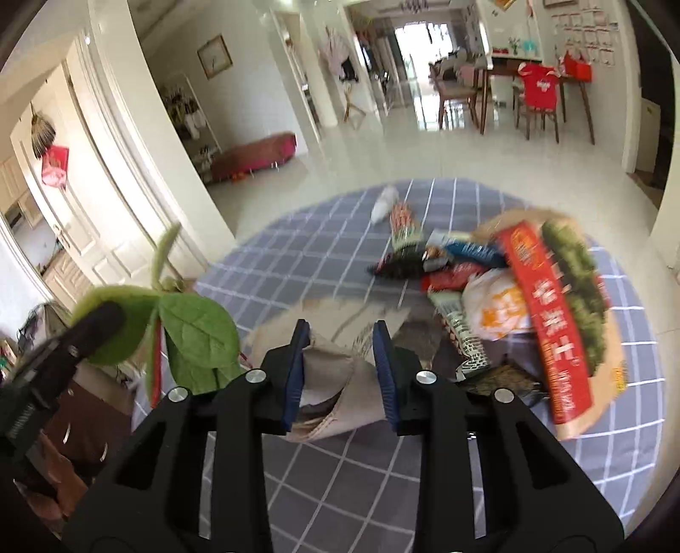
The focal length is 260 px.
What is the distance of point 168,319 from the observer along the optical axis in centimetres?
9.9

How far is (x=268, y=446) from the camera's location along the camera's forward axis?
0.156 meters

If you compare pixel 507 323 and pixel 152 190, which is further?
pixel 152 190

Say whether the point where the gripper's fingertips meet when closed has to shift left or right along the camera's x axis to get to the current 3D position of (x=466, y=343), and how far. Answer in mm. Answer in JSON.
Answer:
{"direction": "right", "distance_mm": 81}

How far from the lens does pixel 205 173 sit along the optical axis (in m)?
3.110

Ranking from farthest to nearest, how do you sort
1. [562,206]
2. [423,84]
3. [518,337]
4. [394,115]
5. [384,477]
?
[423,84]
[394,115]
[562,206]
[518,337]
[384,477]

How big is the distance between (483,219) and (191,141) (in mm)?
3863

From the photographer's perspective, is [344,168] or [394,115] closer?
[344,168]

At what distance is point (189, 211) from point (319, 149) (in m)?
1.944

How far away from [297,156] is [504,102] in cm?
311.5

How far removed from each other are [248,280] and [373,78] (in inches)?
189.09

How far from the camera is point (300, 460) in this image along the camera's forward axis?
0.144 meters

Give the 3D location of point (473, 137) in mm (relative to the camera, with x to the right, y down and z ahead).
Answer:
(1313, -1241, 2156)

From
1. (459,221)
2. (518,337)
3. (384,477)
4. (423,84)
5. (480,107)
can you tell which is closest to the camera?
(384,477)

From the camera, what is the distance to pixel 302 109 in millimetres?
2745

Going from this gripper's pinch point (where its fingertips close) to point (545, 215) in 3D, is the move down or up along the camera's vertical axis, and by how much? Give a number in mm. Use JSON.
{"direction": "up", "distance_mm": 72}

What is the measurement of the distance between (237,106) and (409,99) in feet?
9.574

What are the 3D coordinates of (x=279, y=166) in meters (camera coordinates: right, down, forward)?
(-0.758, -1.164, 2.961)

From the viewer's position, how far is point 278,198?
88.27 inches

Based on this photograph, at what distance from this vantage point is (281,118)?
2.677m

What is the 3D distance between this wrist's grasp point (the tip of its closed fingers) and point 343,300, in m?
0.120

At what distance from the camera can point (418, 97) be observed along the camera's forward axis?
382.6 cm

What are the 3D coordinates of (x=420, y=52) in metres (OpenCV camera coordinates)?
(1.486, -3.925, 3.575)

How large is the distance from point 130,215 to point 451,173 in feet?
7.520

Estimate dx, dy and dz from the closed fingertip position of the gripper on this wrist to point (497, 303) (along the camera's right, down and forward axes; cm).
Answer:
(10.3, -0.9, 2.3)

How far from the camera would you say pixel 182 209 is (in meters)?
1.418

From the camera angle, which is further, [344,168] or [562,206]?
[344,168]
